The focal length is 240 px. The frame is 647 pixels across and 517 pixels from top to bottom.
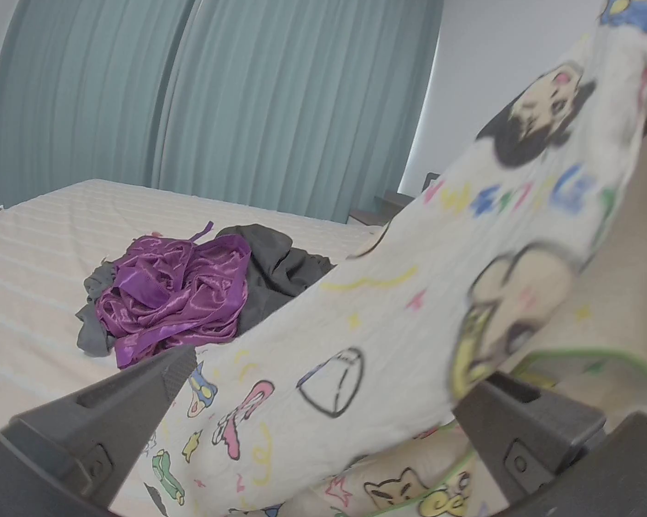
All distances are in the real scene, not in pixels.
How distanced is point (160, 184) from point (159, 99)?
531mm

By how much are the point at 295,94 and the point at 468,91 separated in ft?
3.698

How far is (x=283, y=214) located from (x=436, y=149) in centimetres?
114.3

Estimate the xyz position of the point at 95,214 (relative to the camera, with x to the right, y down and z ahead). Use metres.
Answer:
(-0.711, -0.117, 0.542)

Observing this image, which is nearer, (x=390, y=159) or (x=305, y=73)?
(x=305, y=73)

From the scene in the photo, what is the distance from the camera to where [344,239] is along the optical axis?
105.6 centimetres

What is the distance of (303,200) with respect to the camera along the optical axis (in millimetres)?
1606

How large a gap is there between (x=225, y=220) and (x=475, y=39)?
6.347 feet

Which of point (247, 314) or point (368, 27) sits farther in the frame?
point (368, 27)

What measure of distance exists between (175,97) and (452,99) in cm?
178.4

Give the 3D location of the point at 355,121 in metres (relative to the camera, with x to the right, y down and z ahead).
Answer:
(0.236, -0.940, 1.473)

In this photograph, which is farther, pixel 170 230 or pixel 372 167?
pixel 372 167

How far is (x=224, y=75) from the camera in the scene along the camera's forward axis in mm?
1092

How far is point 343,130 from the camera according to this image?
1478 millimetres

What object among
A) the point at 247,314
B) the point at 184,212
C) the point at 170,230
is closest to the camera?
the point at 247,314

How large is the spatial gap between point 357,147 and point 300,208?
1.971 ft

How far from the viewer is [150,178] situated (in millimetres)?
1210

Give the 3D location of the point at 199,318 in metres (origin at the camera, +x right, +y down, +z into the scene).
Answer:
(-0.154, 0.078, 0.276)

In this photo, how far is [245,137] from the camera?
1305mm

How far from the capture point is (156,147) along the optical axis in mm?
1114

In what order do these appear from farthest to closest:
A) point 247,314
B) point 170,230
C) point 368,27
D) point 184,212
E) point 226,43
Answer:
point 368,27 → point 226,43 → point 184,212 → point 170,230 → point 247,314

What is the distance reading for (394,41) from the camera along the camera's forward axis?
126.7 centimetres

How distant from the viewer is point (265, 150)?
1.379 m
